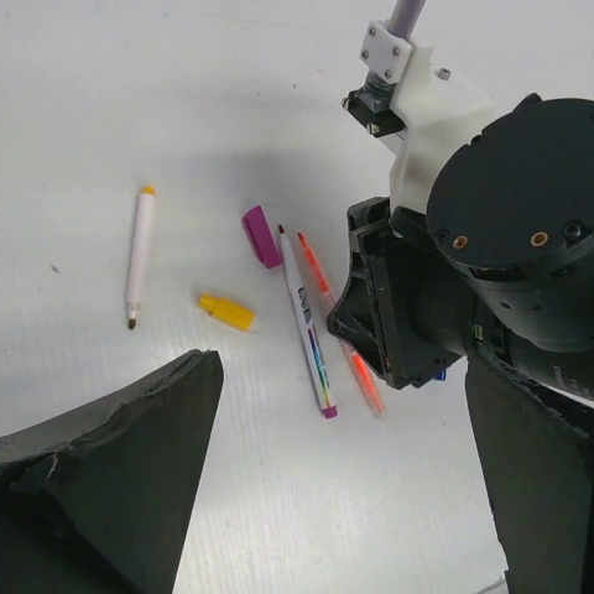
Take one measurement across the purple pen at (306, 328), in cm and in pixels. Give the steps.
Real size ~ 13.5 cm
Endpoints: (280, 225), (329, 417)
Size in the image = sqrt((329 - 280)**2 + (417 - 225)**2) = 198 px
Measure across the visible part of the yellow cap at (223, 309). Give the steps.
Real size ~ 3.6 cm
Endpoints: (198, 297), (251, 323)
Size in the image = sqrt((251 - 198)**2 + (323 - 297)**2) = 59 px
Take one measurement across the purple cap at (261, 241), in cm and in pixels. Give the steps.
Real size ~ 4.0 cm
Endpoints: (250, 211), (272, 267)
Size in the image = sqrt((272 - 250)**2 + (267 - 211)**2) = 60 px
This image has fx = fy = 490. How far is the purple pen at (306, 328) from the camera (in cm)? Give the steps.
Distance = focal length * real size / size in the image = 490 * 13.5 / 198 = 33.4 cm
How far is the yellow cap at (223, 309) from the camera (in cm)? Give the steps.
Distance = focal length * real size / size in the image = 490 * 3.6 / 59 = 29.9 cm
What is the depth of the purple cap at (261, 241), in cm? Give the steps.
Distance = focal length * real size / size in the image = 490 * 4.0 / 60 = 32.7 cm
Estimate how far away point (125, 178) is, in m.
0.30
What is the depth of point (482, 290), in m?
0.14
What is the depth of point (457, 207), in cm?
14.7
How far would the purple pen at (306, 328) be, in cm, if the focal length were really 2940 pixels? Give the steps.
Distance = focal length * real size / size in the image = 2940 * 13.5 / 198 = 200.5 cm
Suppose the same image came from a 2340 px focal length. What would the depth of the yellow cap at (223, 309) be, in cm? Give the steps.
Distance = focal length * real size / size in the image = 2340 * 3.6 / 59 = 142.8 cm
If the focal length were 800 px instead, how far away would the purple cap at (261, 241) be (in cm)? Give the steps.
Distance = focal length * real size / size in the image = 800 * 4.0 / 60 = 53.3 cm
